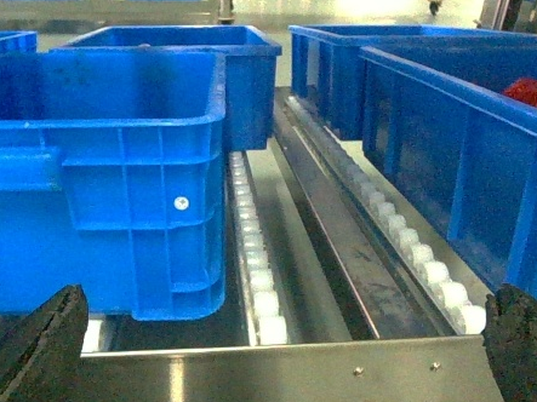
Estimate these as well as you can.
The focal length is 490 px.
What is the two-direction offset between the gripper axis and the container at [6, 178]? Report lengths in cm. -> left by 16.1 cm, then down by 8.0 cm
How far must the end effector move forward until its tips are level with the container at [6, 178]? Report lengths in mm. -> ~202 mm
